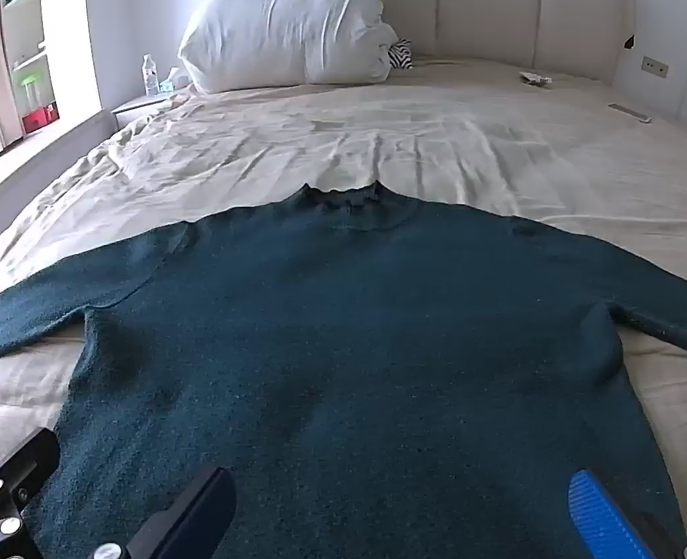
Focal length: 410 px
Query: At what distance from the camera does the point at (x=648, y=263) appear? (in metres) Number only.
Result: 0.364
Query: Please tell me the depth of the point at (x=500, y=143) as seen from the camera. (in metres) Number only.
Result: 0.696
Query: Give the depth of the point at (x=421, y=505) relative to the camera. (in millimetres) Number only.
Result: 201
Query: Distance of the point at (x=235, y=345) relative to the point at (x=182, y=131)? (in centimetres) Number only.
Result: 73.1
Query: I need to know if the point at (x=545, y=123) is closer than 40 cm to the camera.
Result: Nope
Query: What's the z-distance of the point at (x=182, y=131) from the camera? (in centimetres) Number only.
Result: 85.0
